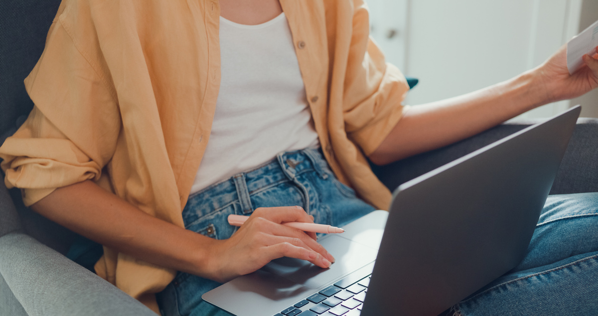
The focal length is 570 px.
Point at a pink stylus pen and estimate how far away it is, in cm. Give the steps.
Position in the image: (292, 223)
Edge pixels: (228, 219), (343, 229)
Apparent size = sqrt((343 - 228)**2 + (229 - 219)**2) = 115 px
Actual size ~ 13.2 cm
Depth = focal length * actual size / apparent size = 570 * 13.2 / 115 = 65.4 cm
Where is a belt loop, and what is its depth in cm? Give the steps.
Position in the image: (242, 192)
Edge pixels: (238, 174), (248, 212)
Apparent size = sqrt((248 - 238)**2 + (212 - 174)**2) = 39 px
Actual size ~ 5.2 cm
Depth = focal length * actual size / apparent size = 570 * 5.2 / 39 = 76.0 cm
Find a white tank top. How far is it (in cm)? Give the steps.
Position in the image: (255, 101)
Edge pixels: (237, 173), (282, 13)
Apparent size = sqrt((282 - 237)**2 + (173 - 13)**2) = 166 px
Actual size ~ 22.5 cm
Depth = focal length * actual size / apparent size = 570 * 22.5 / 166 = 77.3 cm
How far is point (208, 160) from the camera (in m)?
0.758
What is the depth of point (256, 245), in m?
0.624
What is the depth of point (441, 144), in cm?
84.9
